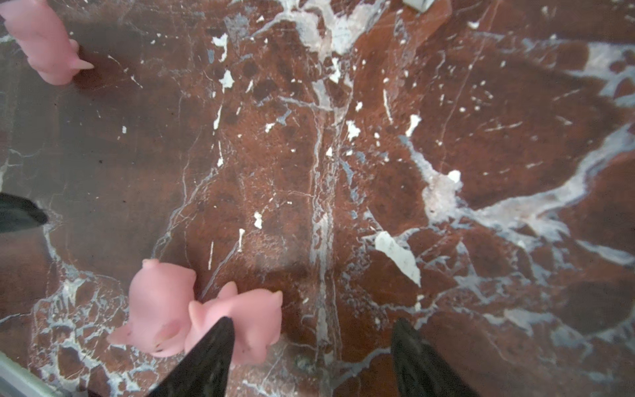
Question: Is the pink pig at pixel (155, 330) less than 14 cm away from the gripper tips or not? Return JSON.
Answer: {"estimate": true}

